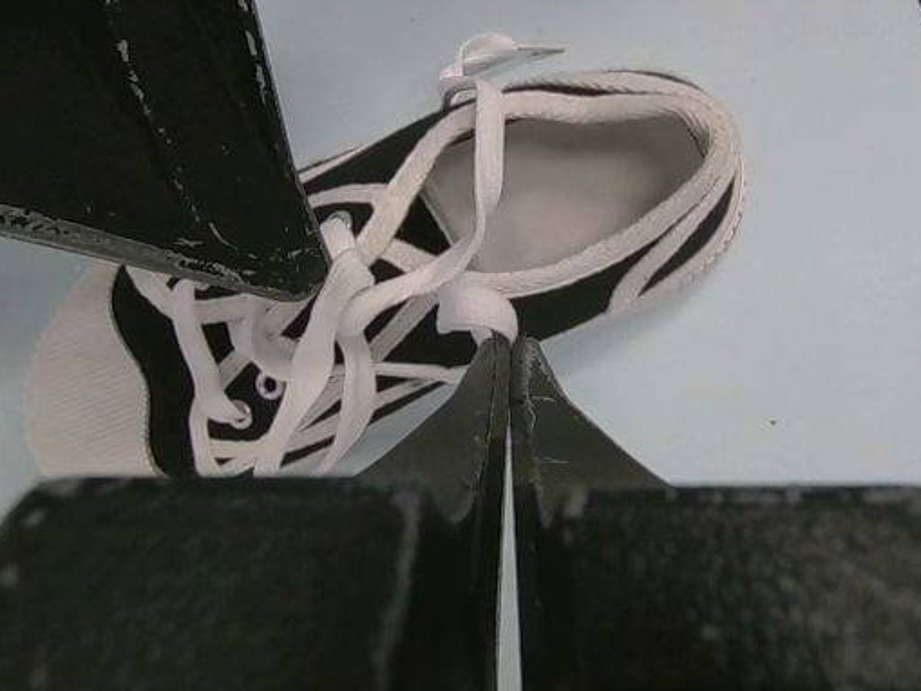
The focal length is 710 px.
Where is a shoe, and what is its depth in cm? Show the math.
Pixel: (570, 198)
Endpoints: (319, 163), (433, 387)
Size in pixels = sqrt((433 - 319)^2 + (387 - 163)^2) = 251 px
Real size ≈ 7.4 cm
Depth = focal length * real size / size in pixels = 710 * 7.4 / 251 = 20.9 cm
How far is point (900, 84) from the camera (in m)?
0.250
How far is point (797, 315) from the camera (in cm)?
24.8
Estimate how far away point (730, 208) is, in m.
0.202
